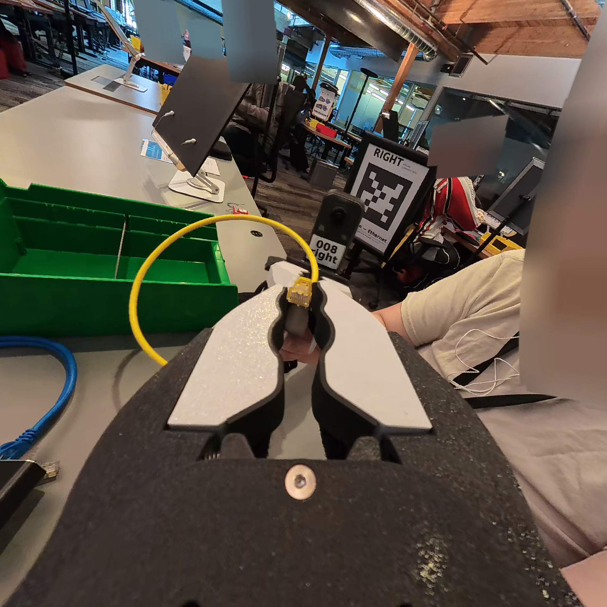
range to the green divided bin near column 98, row 295:
28.2 centimetres
d(the black box near column 16, row 476, the surface at column 120, row 336):
18.1 centimetres
the surface at column 7, row 426 rearward offset from the surface at column 411, row 487:
18.6 centimetres
the surface at column 340, row 228 → the green divided bin near column 98, row 295 length:
27.5 centimetres
distance camera to the black box near column 16, row 476:
18.2 centimetres
depth of the surface at column 13, row 75:
317.7 centimetres
closer to camera (the surface at column 120, row 336 vs the surface at column 356, row 24):
the surface at column 120, row 336
